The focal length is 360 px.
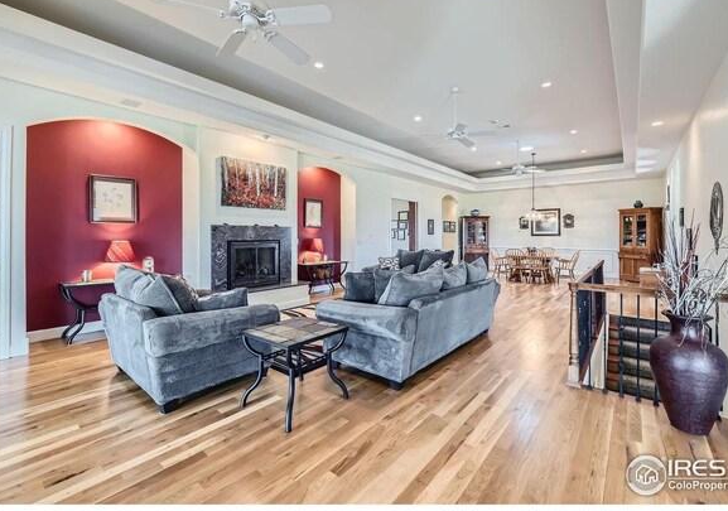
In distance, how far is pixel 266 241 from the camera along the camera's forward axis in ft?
21.1

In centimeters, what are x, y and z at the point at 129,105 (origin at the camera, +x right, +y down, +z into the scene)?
(-290, -187, 454)

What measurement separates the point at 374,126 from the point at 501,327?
446cm

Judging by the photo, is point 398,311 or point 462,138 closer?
point 398,311

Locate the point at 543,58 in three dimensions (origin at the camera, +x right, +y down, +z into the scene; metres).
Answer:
(2.12, -2.33, 4.12)

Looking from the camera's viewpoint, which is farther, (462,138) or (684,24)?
(462,138)

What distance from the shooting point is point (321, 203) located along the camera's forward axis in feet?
26.8

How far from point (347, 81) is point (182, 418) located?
427cm

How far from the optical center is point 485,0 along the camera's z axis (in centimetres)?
311

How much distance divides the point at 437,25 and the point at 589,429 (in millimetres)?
3689

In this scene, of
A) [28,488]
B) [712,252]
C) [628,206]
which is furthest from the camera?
[628,206]

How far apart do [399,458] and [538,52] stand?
435cm

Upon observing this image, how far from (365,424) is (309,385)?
0.81 m

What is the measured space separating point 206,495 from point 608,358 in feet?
18.1

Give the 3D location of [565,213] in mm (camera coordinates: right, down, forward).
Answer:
(6343, -1309, 10975)

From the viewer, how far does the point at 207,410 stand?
8.77 ft

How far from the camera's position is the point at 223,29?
3.62 m

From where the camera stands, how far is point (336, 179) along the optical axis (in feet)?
28.0

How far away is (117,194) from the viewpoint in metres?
4.95

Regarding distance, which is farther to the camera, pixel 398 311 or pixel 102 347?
pixel 102 347

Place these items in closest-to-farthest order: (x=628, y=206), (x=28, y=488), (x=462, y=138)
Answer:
(x=28, y=488) < (x=462, y=138) < (x=628, y=206)

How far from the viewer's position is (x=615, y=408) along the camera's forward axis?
258 centimetres

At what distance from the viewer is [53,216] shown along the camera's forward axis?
4.48 meters
